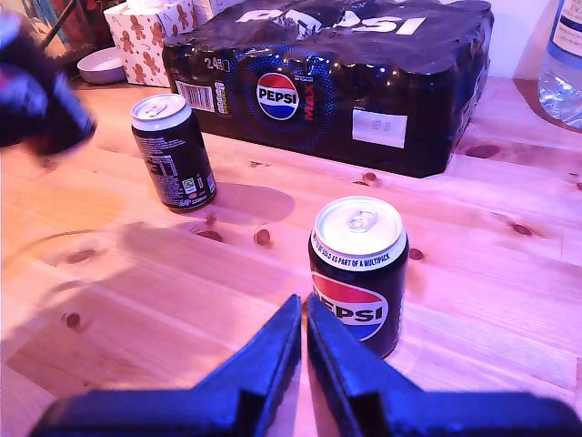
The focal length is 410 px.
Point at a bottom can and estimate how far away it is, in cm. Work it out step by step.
Pixel: (358, 240)
Edge pixels: (311, 269), (405, 279)
Size in the image = sqrt((405 - 311)**2 + (279 - 269)**2) = 95 px
Actual size ~ 6.0 cm
Depth = focal length * actual size / size in the image = 410 * 6.0 / 95 = 25.9 cm
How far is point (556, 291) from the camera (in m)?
0.339
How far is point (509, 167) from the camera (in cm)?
46.6
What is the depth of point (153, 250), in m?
0.425
